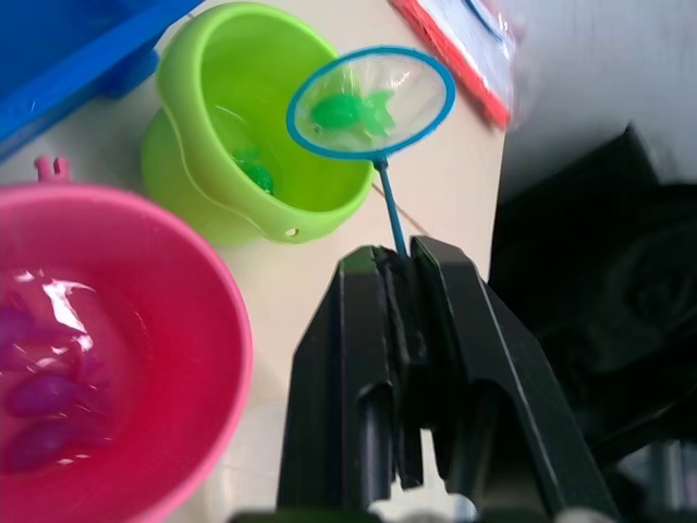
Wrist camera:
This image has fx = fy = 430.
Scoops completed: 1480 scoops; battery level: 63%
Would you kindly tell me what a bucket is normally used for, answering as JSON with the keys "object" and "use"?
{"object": "bucket", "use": "holding and carrying water or other loose items"}

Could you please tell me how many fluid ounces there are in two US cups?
16 US fluid ounces.

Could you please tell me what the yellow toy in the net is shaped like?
The toy in the net is actually green rather than yellow, and it is shaped like a fish.

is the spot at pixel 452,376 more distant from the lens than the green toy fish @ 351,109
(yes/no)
No.

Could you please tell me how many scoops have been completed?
So far, 1480 scoops have been completed.

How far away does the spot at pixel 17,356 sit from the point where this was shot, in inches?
6.5 in.

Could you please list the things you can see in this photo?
I can see a pink bowl with purple objects in it, a bright green bucket, a small net holding a green toy fish, part of a blue plastic container, a clear plastic package with a red edge, and a black gripper on a pale surface.

